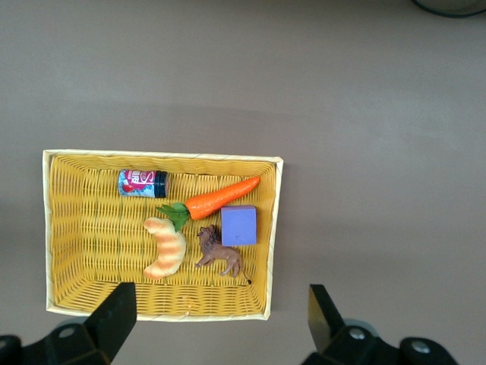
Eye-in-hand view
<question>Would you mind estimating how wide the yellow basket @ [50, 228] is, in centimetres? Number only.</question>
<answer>38.8</answer>
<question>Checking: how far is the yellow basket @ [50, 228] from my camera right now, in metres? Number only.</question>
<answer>0.488</answer>
